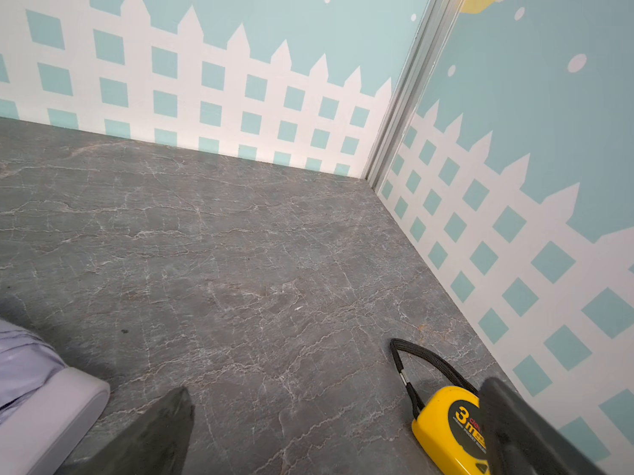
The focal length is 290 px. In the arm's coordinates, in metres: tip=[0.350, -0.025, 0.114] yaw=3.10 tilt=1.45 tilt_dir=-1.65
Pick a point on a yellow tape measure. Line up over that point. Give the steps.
Yellow tape measure: pixel (450, 441)
Where the gripper would land: below the image
Gap right in the image ≈ 0.104 m
Gap up in the image ≈ 0.040 m
Image right, in the arm's axes = (cos(yaw), sin(yaw)) = (cos(3.10), sin(3.10)) = (-0.999, 0.042)
Image up, in the arm's axes = (-sin(yaw), cos(yaw)) = (-0.042, -0.999)
Move = gap right · image right + gap up · image up = 0.104 · (-0.999, 0.042) + 0.040 · (-0.042, -0.999) = (-0.106, -0.036) m
Target = tip + move = (0.350, -0.025) + (-0.106, -0.036) = (0.244, -0.061) m
Length of the move = √((-0.106)² + (-0.036)²) = 0.112 m
Lined up to begin with (within 0.02 m)? 0.112 ≥ 0.02, so no
